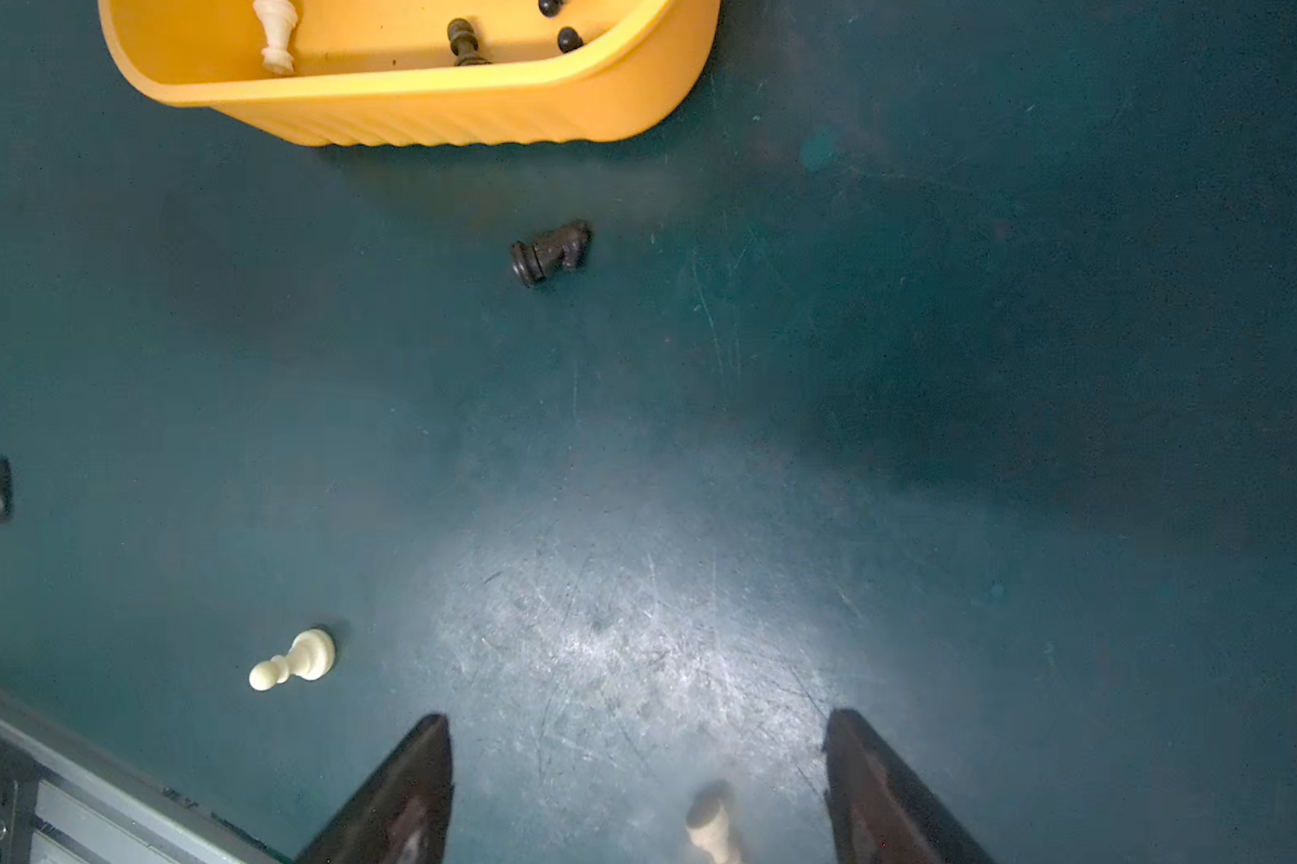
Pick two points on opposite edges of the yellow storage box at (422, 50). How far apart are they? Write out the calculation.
Physical size ≈ 23.0 cm
Edges: (110, 50), (709, 50)
Size in pixels = 709 - 110 = 599 px
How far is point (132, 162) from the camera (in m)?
0.313
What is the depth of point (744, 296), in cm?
21.0
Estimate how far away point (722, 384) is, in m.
0.212
